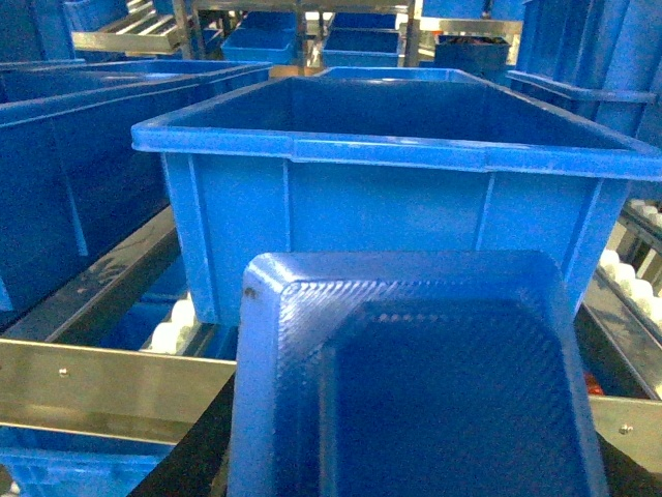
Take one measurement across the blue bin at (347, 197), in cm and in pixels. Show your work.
Real size ≈ 30.8 cm
Opposite edges: (173, 206), (629, 183)
Size in the image = √((629 - 173)² + (206 - 183)²) = 457 px
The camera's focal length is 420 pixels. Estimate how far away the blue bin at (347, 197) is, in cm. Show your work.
Distance from the camera = focal length · real size / size in the image = 420 · 30.8 / 457 = 28.3 cm
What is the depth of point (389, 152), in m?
0.251
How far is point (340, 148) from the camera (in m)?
0.254
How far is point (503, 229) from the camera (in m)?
0.284
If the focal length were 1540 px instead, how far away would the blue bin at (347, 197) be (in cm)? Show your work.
Distance from the camera = focal length · real size / size in the image = 1540 · 30.8 / 457 = 103.8 cm
